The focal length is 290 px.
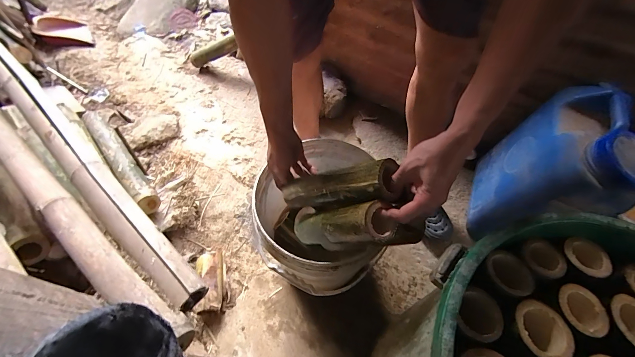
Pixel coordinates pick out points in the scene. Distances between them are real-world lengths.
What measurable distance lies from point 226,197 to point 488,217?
795 millimetres

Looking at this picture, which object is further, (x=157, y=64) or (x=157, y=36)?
(x=157, y=36)

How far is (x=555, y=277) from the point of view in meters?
0.389

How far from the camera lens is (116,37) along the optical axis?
1611 mm

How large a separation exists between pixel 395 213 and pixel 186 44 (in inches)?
61.37

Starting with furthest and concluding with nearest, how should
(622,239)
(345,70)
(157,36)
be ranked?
(157,36) > (345,70) > (622,239)

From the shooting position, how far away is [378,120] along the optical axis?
114.4 centimetres

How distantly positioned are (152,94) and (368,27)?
0.955m

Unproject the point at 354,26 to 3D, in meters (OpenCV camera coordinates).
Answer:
(0.121, -0.489, 0.943)

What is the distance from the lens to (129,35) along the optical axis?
161.5cm

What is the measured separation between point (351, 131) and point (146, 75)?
1.002 metres

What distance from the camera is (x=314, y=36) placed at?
1.920 ft

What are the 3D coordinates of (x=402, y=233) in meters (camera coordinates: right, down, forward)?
(0.126, 0.082, 0.433)

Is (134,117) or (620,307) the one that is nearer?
(620,307)

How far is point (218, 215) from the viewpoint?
937mm

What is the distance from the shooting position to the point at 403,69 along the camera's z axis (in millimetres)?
950

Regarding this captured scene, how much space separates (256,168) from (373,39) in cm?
59.1

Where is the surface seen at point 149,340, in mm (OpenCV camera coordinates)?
(-169, 164, 295)

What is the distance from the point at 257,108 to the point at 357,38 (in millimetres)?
500

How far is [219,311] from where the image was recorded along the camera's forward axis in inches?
30.33

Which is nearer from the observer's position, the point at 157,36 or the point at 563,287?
the point at 563,287

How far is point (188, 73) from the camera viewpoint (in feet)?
4.554

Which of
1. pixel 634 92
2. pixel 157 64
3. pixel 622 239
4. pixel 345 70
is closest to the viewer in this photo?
pixel 622 239
